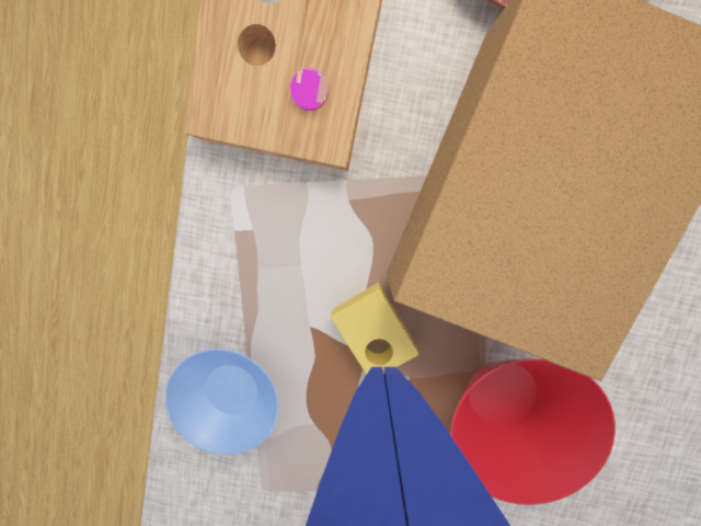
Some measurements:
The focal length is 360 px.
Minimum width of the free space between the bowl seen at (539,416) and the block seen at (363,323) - 45 millimetres
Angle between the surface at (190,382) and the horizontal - 40 degrees
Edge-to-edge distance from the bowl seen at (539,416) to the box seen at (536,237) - 3 millimetres
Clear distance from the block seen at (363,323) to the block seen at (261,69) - 100 millimetres
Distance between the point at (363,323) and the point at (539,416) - 183 millimetres
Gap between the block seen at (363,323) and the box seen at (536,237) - 11 millimetres
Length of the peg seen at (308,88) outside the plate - 6 millimetres
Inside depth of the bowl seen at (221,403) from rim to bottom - 23 millimetres
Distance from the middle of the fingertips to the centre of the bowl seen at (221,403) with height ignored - 171 millimetres
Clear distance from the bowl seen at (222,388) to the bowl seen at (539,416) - 146 millimetres
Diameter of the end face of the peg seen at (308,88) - 28 millimetres
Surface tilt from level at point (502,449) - 64 degrees
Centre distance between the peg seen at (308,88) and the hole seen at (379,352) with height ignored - 214 millimetres
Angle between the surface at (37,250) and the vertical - 90 degrees
